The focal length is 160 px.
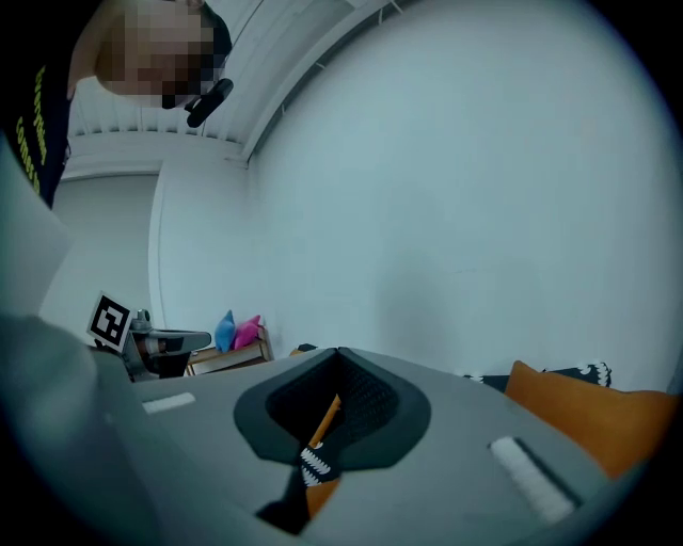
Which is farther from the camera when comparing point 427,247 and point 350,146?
point 350,146

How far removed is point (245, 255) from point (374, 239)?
137.0 centimetres

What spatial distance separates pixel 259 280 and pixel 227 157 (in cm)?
146.6

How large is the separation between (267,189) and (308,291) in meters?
1.067

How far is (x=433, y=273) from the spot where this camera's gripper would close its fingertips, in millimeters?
522

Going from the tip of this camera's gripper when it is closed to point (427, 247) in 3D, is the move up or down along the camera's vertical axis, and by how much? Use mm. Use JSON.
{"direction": "up", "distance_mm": 132}

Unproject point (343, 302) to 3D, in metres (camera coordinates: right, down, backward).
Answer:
(0.004, 0.164, -0.821)

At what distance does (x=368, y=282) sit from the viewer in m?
0.706

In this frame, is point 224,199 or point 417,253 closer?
point 417,253

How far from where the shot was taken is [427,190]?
496 mm

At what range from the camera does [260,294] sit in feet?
4.997

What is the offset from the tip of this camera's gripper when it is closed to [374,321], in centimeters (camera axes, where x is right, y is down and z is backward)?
(15.0, 17.8, -59.8)

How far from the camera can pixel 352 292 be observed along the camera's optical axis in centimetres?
77.2

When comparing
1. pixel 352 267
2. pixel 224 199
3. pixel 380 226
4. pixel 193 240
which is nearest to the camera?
pixel 380 226

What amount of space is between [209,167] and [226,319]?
157.4cm

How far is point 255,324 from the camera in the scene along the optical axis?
1.274m

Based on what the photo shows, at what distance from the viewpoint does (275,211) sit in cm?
123.1

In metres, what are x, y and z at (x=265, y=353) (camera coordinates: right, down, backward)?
(-0.758, 0.818, -1.398)

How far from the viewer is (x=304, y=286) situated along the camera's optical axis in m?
1.036

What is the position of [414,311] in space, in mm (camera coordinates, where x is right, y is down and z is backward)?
(273, 157, -572)

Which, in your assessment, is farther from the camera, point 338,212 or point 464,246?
point 338,212

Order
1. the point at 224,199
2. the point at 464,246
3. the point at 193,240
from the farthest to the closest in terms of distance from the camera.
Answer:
1. the point at 224,199
2. the point at 193,240
3. the point at 464,246

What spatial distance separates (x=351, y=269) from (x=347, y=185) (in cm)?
41.2

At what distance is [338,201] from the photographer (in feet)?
2.549

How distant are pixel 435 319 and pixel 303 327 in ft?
2.896

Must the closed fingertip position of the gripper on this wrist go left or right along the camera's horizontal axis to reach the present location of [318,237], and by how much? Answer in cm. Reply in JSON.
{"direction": "left", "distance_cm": 12.9}

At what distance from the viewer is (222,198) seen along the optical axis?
1.359 meters
